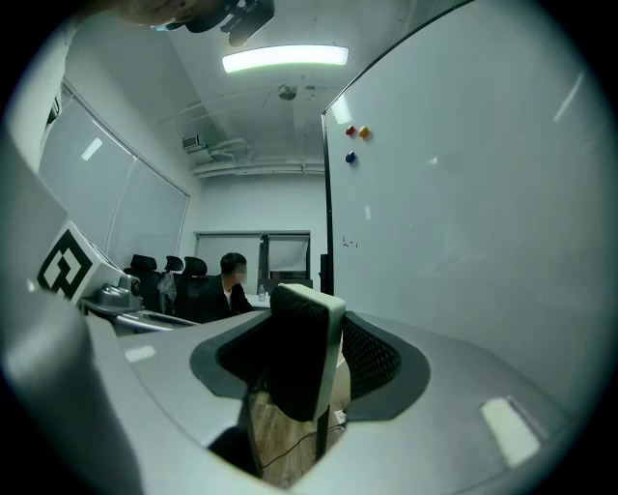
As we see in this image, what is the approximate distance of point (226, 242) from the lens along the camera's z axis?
7.660 feet

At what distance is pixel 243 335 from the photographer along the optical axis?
0.068 meters

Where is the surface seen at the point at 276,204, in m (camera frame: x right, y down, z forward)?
(-0.549, -0.664, 2.374)

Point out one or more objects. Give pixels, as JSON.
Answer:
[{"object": "eraser", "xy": [297, 349]}]

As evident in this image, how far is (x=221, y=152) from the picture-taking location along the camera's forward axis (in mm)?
2072

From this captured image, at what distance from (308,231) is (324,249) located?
39.6 centimetres

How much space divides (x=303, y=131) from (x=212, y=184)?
1.948 meters

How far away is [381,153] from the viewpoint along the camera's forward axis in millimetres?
256

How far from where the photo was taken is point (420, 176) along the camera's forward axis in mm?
190

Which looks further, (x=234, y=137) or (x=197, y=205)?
(x=197, y=205)

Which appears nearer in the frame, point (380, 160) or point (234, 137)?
point (380, 160)

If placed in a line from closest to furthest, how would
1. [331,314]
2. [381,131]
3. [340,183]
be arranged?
[331,314]
[381,131]
[340,183]

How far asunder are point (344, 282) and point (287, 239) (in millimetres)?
2190

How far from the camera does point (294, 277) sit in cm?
240.1

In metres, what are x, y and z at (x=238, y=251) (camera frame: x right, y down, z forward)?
(-1.204, 0.134, 2.318)

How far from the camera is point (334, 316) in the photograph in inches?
3.44

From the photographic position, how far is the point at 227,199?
2.376 meters

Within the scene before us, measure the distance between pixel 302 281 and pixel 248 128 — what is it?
2625 millimetres
